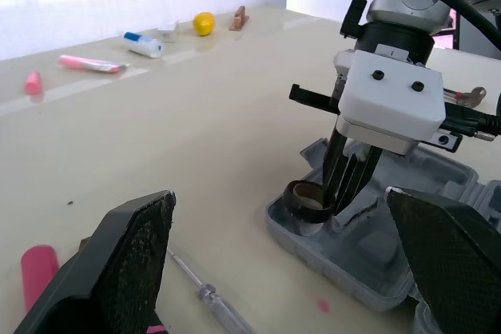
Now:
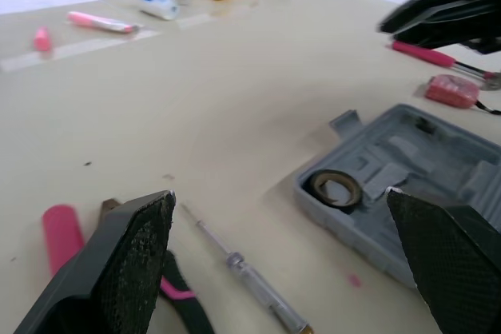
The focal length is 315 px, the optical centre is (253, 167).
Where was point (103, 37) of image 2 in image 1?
[92, 77]
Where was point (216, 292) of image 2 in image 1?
[188, 324]
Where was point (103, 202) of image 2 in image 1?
[81, 240]
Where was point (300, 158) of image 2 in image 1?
[274, 187]
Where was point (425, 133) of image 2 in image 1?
[397, 156]
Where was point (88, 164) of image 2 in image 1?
[70, 203]
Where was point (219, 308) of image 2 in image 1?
out of view
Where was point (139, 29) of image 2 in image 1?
[126, 68]
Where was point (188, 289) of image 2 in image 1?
[161, 323]
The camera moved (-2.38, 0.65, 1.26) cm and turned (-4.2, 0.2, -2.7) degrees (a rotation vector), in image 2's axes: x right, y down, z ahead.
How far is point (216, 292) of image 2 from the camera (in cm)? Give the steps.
In image 1: (188, 324)
Lens distortion: small
Without the rotation = (188, 324) rotated by (4.2, -0.2, 2.7) degrees = (182, 293)
Shift in x = 182 - 216 = -34 px
Pixels from centre = 182 - 253 = -71 px
Depth = (focal length * move right - pixels from centre * move ahead) / shift = (315 * (-2.38) - (-71) * 1.26) / (-34) = (-749.7 - (-89.46)) / (-34) = -660.24 / (-34) = 19.4 cm
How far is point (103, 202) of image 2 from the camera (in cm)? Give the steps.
In image 1: (81, 240)
Lens distortion: small
Without the rotation = (81, 240) rotated by (4.2, -0.2, 2.7) degrees = (79, 208)
Shift in x = 79 - 103 = -24 px
Pixels from centre = 79 - 253 = -174 px
Depth = (focal length * move right - pixels from centre * move ahead) / shift = (315 * (-2.38) - (-174) * 1.26) / (-24) = (-749.7 - (-219.24)) / (-24) = -530.46 / (-24) = 22.1 cm
